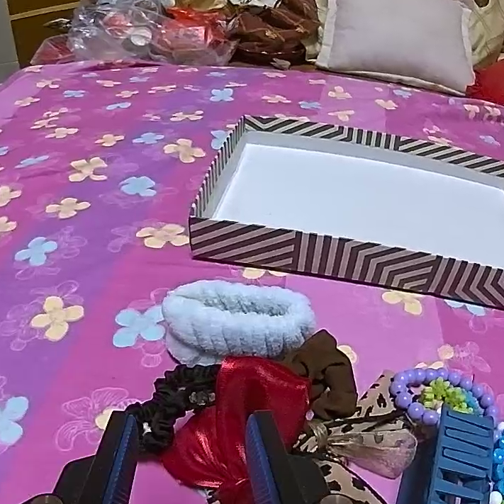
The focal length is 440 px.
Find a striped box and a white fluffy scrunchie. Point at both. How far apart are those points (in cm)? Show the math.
Striped box: at (214, 240), depth ≈ 31.7 cm
White fluffy scrunchie: at (214, 320), depth ≈ 23.0 cm
Difference in the image plane ≈ 5.7 cm
Depth difference = 31.7 - 23.0 = 8.7 cm
Straight-line distance = √(difference in the image plane² + depth difference²) = √(5.7² + 8.7²) = 10.4 cm
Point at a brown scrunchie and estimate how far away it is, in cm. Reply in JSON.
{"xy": [317, 361], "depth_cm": 20.9}
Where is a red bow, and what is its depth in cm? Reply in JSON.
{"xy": [206, 454], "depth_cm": 19.4}
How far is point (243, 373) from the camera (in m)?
0.19
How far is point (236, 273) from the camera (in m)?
0.32
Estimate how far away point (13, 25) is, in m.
1.19
